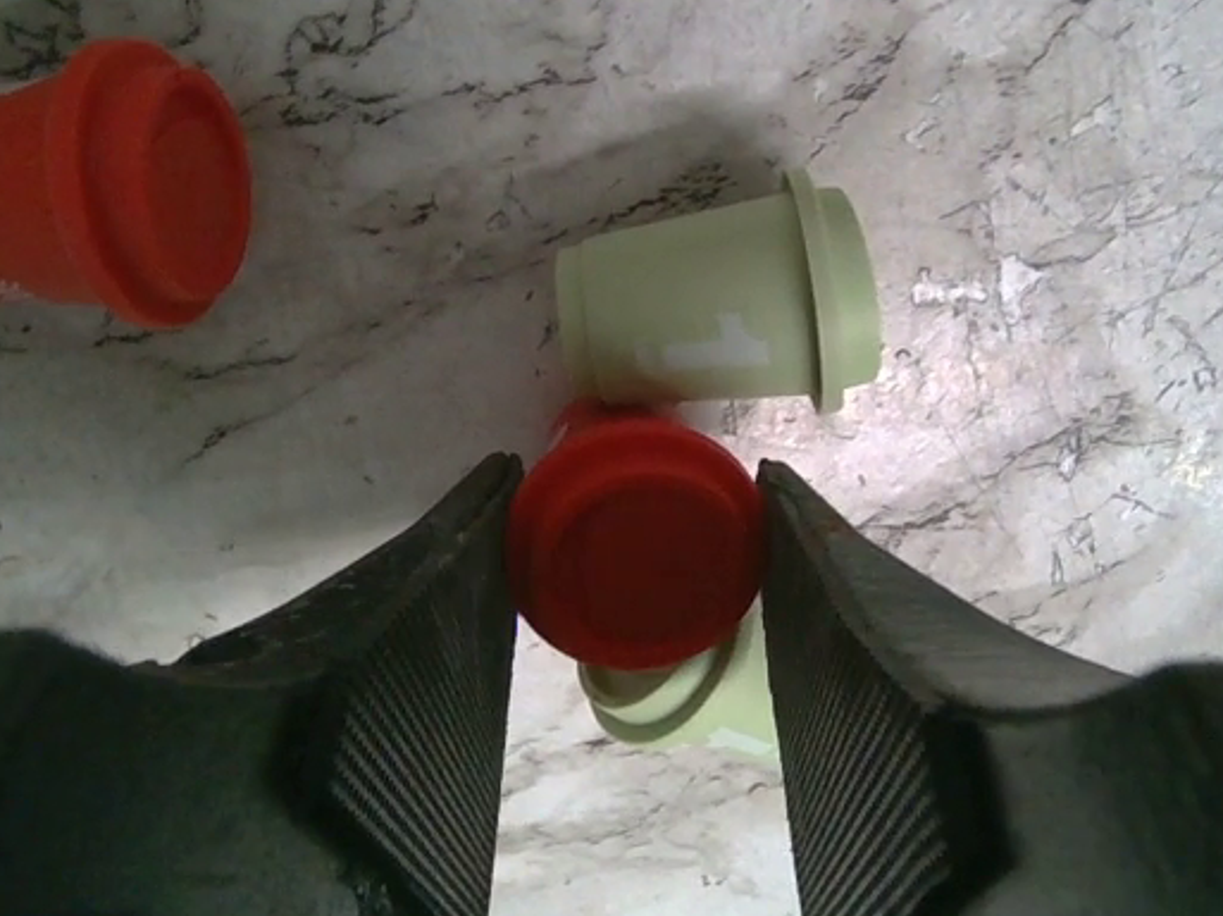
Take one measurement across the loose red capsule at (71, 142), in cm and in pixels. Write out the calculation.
Real size: about 2.9 cm
Edges: (71, 56), (71, 301)
Size in the image = 301 - 56 = 245 px
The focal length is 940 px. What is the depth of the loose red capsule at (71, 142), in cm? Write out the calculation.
Depth = focal length * real size / size in the image = 940 * 2.9 / 245 = 11.1 cm
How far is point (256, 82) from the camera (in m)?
0.135
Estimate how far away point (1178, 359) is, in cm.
17.8
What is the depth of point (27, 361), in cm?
14.2
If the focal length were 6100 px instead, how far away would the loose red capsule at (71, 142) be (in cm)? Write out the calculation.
Depth = focal length * real size / size in the image = 6100 * 2.9 / 245 = 72.2 cm
